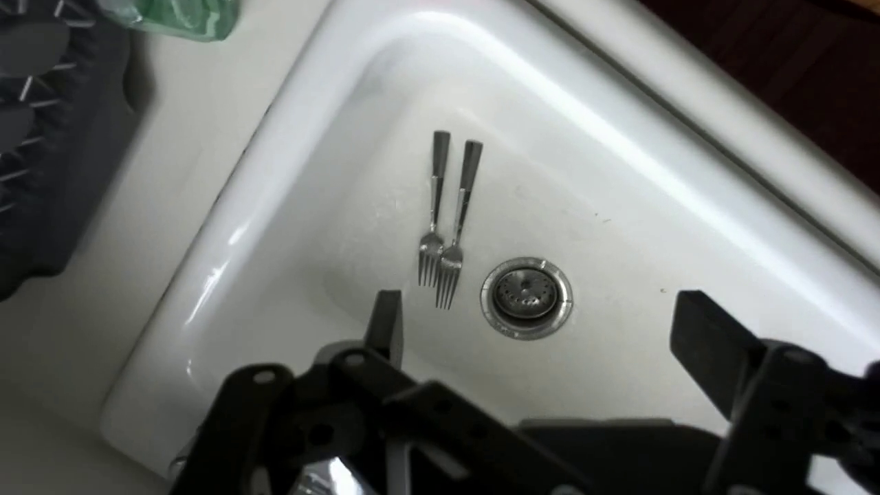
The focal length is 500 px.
1. Find the true width of the drain at x=526, y=303. Measure in cm. Leave out the unit.
11.2
2. How far does the drain at x=526, y=303 lie from the point of view of this shot in cm? Leave out the unit.
63.6
